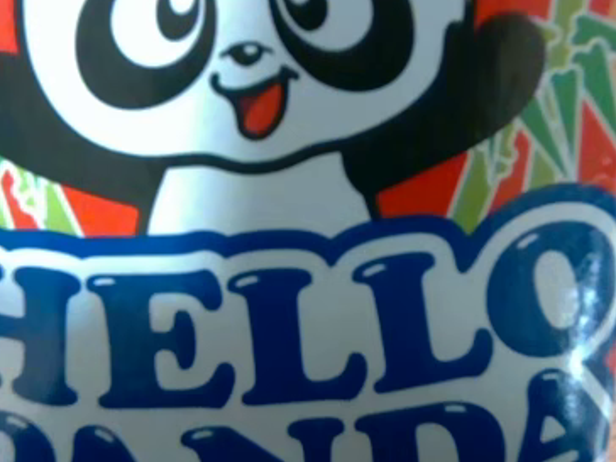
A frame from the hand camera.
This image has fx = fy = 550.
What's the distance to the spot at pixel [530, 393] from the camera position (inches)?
2.3 inches
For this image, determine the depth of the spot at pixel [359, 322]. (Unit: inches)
2.2 inches
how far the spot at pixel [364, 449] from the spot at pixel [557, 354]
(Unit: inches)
0.9 inches
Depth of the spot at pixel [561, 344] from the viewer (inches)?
2.3 inches
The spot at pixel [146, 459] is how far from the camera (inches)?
2.3 inches
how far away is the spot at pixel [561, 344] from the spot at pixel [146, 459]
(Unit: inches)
1.8 inches
